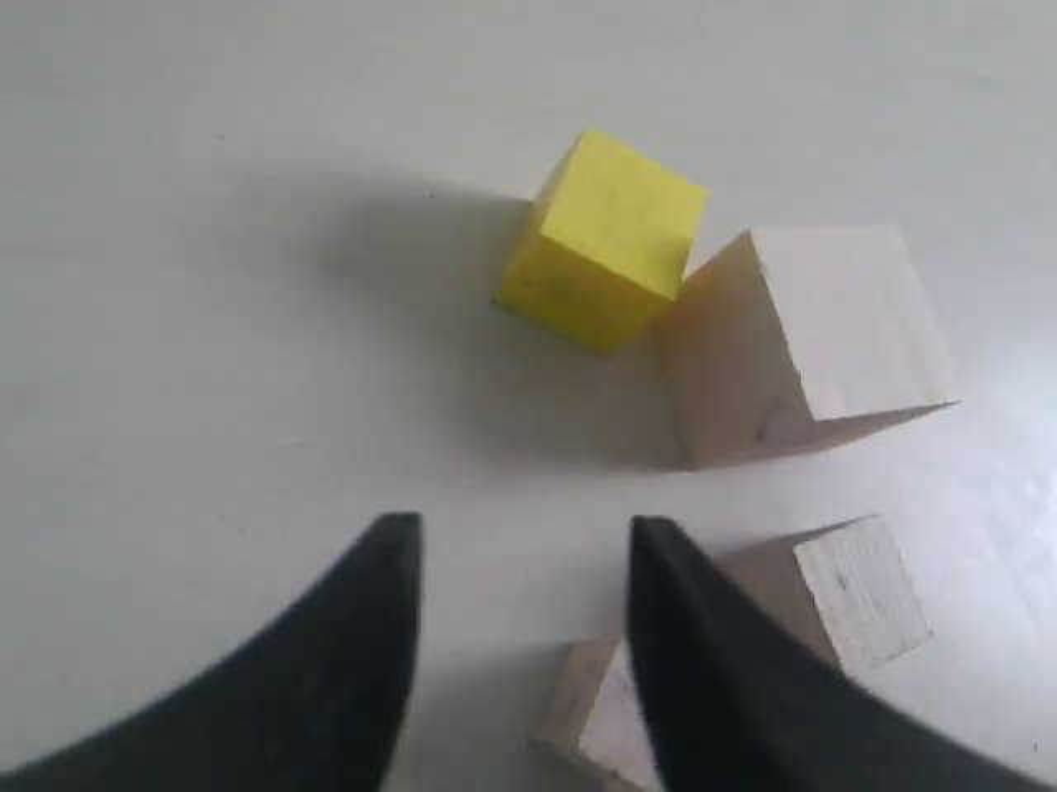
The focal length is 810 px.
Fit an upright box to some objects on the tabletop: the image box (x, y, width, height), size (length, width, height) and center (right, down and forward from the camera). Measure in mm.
yellow cube: [495, 129, 212, 222], [63, 62, 61], [26, -63, 348] mm

